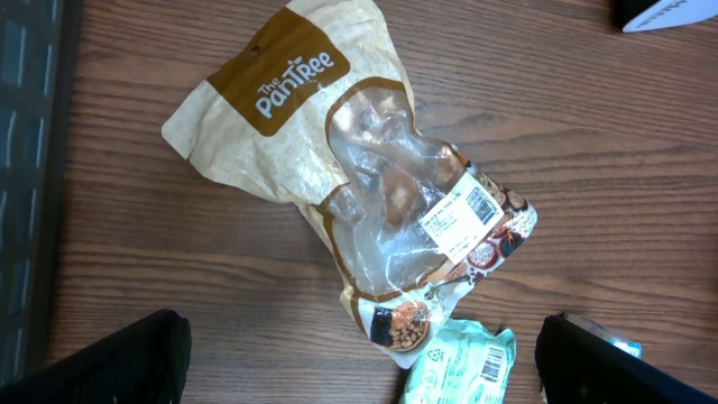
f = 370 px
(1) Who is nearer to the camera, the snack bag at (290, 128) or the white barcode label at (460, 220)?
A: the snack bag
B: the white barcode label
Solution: A: the snack bag
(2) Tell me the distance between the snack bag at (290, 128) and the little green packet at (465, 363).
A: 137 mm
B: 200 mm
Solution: B: 200 mm
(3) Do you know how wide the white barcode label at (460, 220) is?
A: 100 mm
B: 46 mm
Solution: B: 46 mm
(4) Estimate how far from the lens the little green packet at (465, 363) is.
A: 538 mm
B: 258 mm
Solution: B: 258 mm
